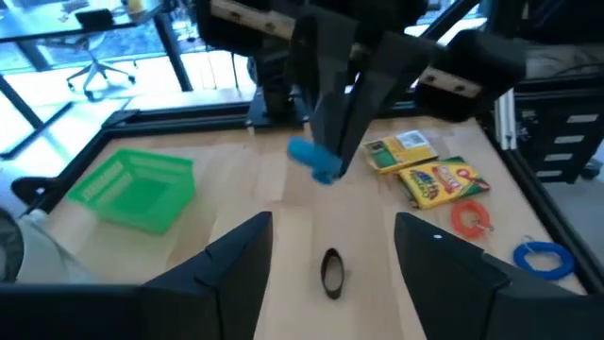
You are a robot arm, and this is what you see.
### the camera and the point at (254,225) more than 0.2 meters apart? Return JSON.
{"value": false}

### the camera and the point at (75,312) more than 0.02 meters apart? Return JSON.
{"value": true}

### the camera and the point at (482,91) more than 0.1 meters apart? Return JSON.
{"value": true}

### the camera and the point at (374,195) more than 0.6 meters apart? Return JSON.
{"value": false}

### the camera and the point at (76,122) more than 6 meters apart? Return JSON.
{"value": false}

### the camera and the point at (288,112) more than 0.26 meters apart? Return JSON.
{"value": true}

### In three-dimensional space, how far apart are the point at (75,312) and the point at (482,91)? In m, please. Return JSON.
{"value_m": 0.215}

